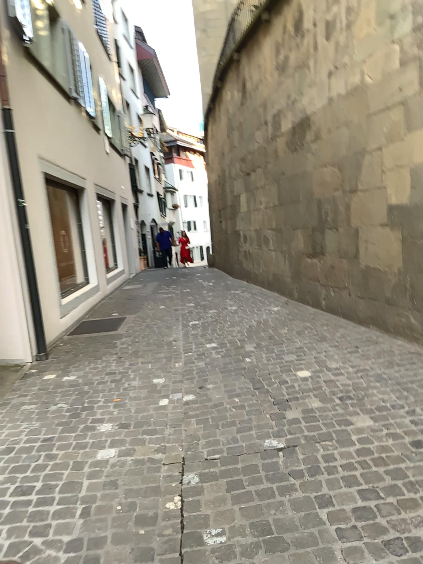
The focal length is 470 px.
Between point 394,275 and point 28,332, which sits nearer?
point 394,275

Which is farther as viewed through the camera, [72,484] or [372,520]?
[72,484]

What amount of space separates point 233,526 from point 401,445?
969mm

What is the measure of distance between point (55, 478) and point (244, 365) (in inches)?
70.7

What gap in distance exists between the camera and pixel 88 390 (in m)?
3.65

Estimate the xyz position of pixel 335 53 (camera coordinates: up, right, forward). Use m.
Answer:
(2.25, 1.25, 4.74)

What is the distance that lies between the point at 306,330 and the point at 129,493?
2674 mm

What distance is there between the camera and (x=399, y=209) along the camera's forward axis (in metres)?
3.91

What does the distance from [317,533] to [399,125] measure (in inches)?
125

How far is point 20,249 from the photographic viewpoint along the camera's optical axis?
4668 millimetres

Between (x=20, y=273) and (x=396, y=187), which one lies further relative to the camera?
(x=20, y=273)

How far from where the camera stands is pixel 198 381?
3643 mm

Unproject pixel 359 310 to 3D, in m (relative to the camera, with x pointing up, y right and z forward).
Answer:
(-0.34, 1.46, 4.61)

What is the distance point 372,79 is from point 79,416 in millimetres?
3635

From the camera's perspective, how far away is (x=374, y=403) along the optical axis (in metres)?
2.82

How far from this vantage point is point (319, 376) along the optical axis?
334 centimetres

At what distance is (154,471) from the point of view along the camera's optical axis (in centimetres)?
241

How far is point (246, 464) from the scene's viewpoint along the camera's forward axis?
2355mm

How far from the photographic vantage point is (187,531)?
1.94 meters

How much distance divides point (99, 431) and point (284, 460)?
1195mm

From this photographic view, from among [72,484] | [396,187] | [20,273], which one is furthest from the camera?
[20,273]

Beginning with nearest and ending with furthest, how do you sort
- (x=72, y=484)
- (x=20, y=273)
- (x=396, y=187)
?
(x=72, y=484) < (x=396, y=187) < (x=20, y=273)

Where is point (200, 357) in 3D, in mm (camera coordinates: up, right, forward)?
(-731, -90, 4238)
